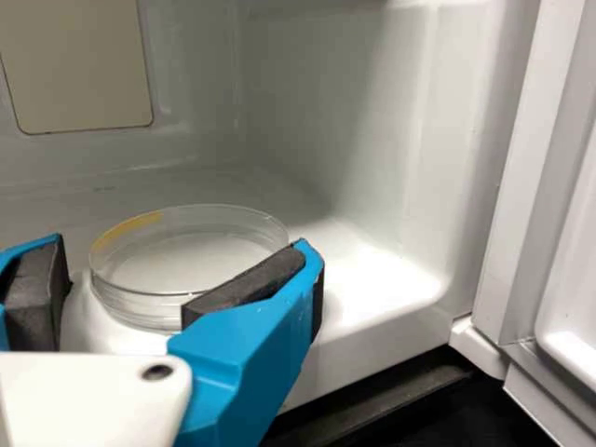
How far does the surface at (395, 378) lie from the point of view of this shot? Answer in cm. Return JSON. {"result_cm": 21.0}
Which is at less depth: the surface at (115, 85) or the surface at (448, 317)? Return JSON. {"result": "surface at (448, 317)"}
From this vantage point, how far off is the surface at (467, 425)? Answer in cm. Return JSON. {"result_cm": 21.6}
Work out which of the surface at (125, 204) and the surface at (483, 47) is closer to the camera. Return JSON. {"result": "surface at (483, 47)"}
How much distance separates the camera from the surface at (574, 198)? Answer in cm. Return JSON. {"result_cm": 13.2}
